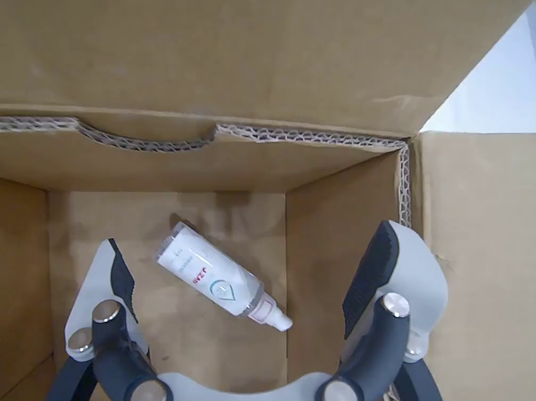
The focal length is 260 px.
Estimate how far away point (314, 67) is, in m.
0.083
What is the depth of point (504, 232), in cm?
11.2
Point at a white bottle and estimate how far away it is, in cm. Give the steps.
Position in the image: (184, 253)
Edge pixels: (214, 301), (240, 265)
Span in pixels = sqrt((240 - 214)^2 + (301 - 265)^2) = 44 px
Physical span ≈ 3.5 cm
Depth = focal length * physical span / span in pixels = 260 * 3.5 / 44 = 20.7 cm
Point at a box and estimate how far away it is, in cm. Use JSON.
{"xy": [250, 87], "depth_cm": 9.0}
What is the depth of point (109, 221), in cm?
23.2
